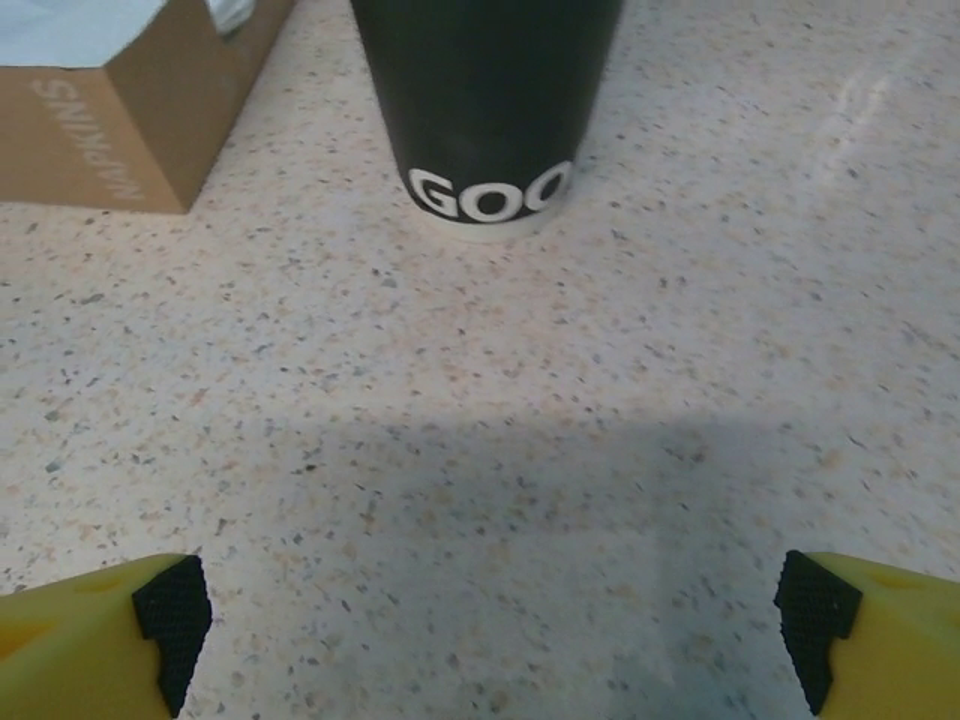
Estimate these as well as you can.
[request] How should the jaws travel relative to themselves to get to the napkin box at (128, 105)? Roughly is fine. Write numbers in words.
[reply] Eleven centimetres left, then six centimetres up, then thirteen centimetres forward.
